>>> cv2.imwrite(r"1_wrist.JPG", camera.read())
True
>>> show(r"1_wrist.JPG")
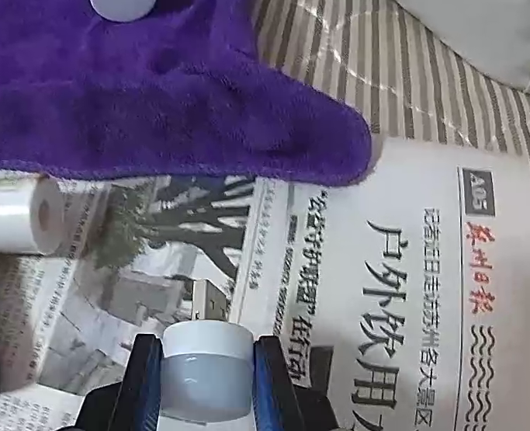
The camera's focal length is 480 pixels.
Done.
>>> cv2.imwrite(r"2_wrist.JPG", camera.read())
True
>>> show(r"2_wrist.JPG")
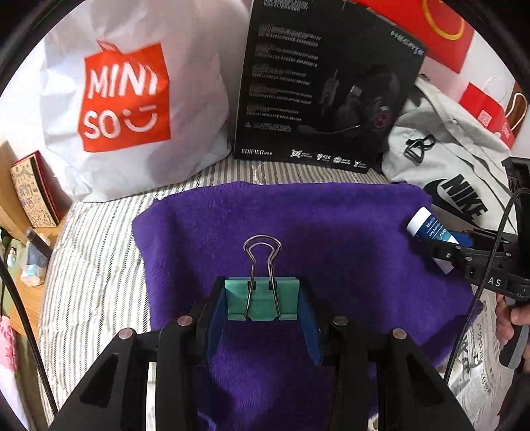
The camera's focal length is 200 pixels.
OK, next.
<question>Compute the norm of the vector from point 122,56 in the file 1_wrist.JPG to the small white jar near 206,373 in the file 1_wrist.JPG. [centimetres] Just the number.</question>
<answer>17.3</answer>
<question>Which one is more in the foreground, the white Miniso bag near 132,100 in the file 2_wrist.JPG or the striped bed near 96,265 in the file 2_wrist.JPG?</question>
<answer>white Miniso bag</answer>
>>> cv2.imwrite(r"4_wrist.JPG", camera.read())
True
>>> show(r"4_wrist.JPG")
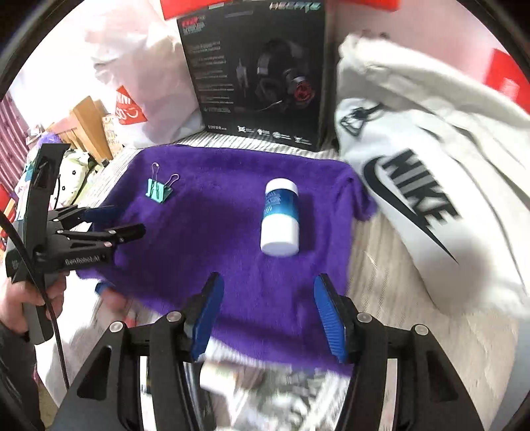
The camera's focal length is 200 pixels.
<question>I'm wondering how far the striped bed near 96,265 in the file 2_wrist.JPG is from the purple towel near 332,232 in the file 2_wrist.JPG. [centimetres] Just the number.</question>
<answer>24.5</answer>
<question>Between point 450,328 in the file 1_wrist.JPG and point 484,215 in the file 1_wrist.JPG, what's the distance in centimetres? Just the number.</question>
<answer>4.8</answer>
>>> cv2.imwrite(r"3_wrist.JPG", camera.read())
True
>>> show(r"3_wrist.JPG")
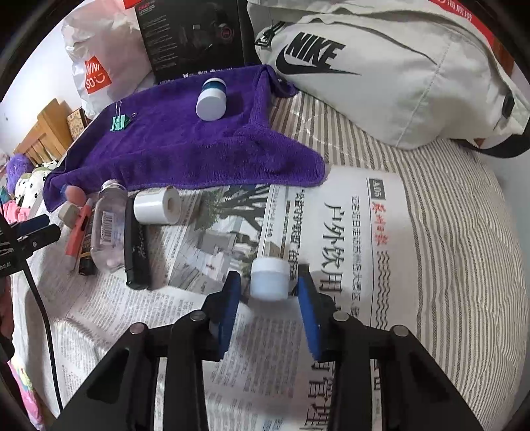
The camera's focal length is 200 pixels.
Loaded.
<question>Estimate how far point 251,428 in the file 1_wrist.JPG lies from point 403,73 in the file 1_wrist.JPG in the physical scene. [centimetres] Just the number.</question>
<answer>18.1</answer>
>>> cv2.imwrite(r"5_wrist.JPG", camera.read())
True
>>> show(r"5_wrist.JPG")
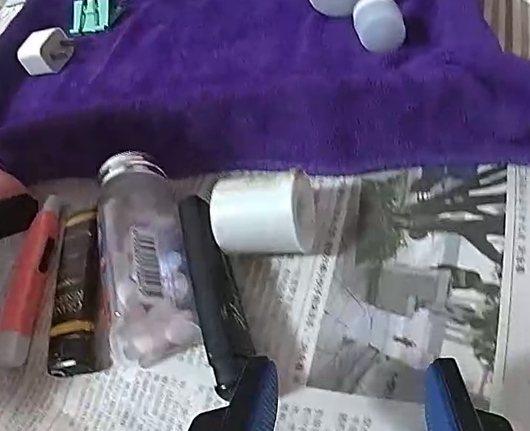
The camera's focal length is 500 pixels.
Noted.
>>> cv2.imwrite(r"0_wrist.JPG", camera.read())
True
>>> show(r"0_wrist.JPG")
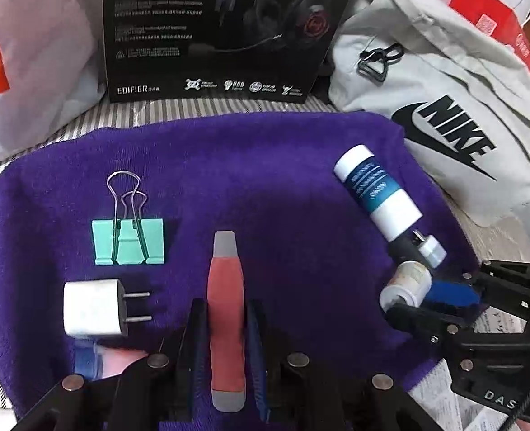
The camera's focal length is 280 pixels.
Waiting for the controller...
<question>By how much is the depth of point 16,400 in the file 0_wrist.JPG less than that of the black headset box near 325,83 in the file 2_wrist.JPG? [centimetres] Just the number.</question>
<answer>10.9</answer>
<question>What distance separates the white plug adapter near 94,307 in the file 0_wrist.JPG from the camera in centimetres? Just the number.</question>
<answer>10.4</answer>
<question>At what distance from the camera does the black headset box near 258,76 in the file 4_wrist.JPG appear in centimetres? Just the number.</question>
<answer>21.9</answer>
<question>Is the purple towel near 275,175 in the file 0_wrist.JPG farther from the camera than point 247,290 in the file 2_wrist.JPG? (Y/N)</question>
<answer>Y.</answer>
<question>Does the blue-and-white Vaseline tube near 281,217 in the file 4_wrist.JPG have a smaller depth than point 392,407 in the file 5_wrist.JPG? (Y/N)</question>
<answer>N.</answer>
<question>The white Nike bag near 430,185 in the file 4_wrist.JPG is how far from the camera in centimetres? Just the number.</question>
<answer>13.7</answer>
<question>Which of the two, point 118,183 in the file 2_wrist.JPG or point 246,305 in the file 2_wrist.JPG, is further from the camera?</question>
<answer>point 118,183 in the file 2_wrist.JPG</answer>
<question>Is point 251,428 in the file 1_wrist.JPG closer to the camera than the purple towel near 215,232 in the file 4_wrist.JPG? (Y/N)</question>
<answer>Y.</answer>
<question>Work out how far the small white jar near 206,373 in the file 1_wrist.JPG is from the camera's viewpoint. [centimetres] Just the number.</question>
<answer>10.8</answer>
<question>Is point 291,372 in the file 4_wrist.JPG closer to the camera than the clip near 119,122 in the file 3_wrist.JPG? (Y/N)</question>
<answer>Y.</answer>
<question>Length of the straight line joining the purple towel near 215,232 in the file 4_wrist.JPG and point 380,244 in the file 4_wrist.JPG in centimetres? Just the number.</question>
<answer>19.2</answer>
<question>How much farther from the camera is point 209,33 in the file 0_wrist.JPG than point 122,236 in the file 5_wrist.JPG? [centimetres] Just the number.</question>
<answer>2.6</answer>
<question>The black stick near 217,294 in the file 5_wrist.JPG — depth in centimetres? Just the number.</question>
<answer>16.6</answer>
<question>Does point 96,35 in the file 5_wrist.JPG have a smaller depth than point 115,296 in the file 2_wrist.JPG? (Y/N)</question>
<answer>N.</answer>
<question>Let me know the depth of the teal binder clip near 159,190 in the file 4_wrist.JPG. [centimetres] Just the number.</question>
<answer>25.4</answer>
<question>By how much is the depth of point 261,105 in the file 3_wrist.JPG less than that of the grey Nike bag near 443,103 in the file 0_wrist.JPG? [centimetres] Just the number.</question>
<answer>5.8</answer>
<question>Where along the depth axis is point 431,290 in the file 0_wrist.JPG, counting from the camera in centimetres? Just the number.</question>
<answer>16.8</answer>
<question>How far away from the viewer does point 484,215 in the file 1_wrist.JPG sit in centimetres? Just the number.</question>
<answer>17.1</answer>
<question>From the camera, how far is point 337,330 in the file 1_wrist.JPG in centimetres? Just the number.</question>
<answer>15.4</answer>
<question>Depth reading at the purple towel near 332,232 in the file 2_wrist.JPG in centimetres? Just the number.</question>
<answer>20.3</answer>
